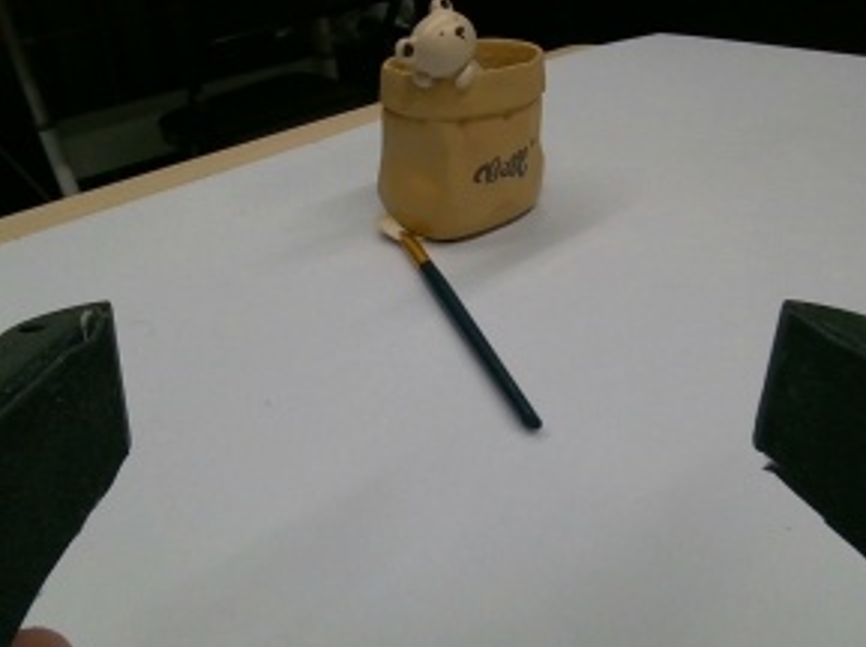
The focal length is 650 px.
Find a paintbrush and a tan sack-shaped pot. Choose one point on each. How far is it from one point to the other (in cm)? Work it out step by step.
Paintbrush: pixel (388, 226), depth: about 32.4 cm
Tan sack-shaped pot: pixel (462, 157), depth: about 29.3 cm
Gap across the image: about 4.3 cm
Depth gap = 32.4 - 29.3 = 3.1 cm
Distance = sqrt(gap across the image^2 + depth gap^2) = sqrt(4.3^2 + 3.1^2) = 5.3 cm
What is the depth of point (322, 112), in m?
1.231
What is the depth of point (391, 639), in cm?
15.5
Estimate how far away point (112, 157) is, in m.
1.610
